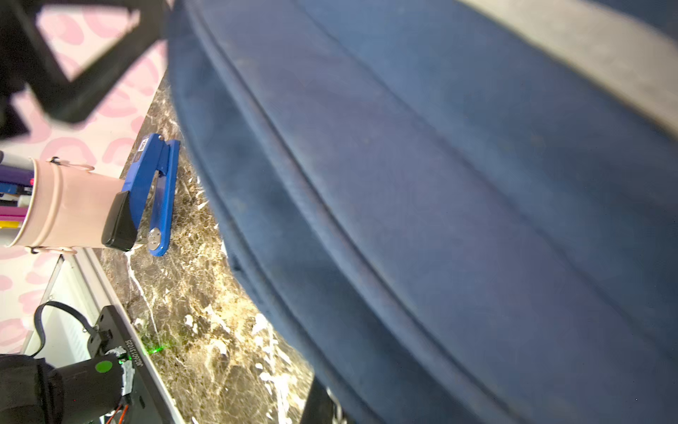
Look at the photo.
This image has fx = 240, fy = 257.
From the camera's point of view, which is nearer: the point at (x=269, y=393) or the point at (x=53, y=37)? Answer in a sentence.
Of the two, the point at (x=269, y=393) and the point at (x=53, y=37), the one nearest the camera is the point at (x=269, y=393).
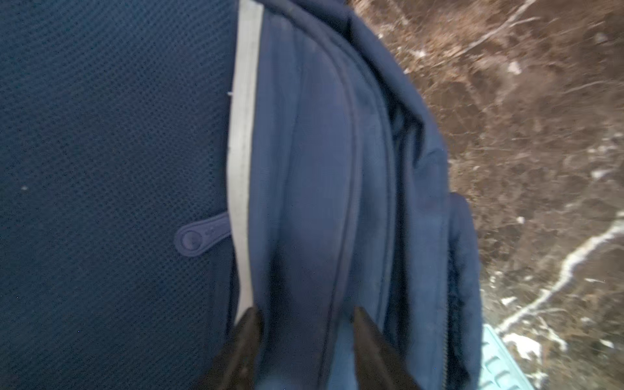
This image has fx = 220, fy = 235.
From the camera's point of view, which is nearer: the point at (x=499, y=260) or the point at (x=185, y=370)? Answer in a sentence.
Of the two, the point at (x=499, y=260) and the point at (x=185, y=370), the one nearest the camera is the point at (x=185, y=370).
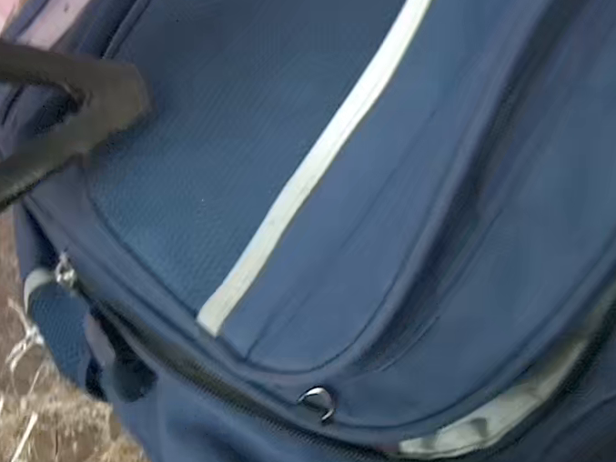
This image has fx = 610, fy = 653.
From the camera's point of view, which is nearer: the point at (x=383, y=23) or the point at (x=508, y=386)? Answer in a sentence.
Of the two, the point at (x=383, y=23) and the point at (x=508, y=386), the one nearest the camera is the point at (x=508, y=386).
